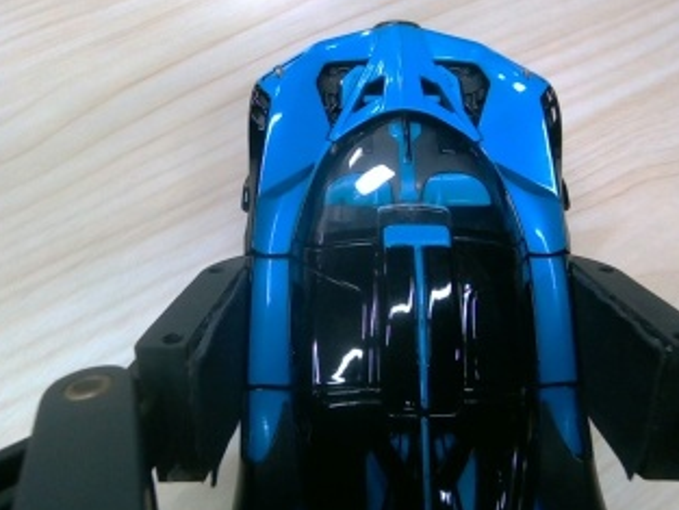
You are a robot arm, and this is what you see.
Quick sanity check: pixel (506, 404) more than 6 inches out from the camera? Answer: No.
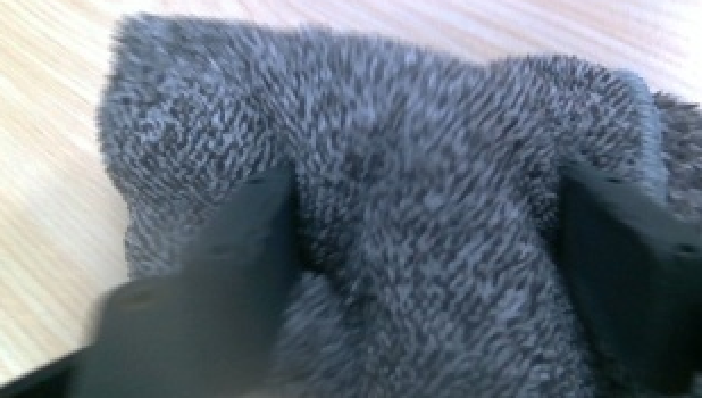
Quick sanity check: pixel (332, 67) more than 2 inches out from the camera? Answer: Yes.
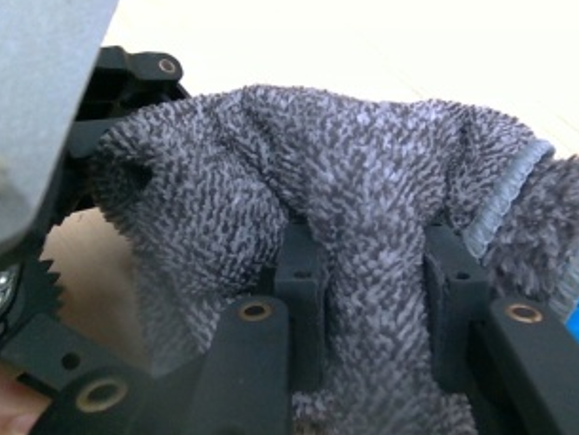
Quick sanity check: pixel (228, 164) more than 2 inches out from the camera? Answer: Yes.
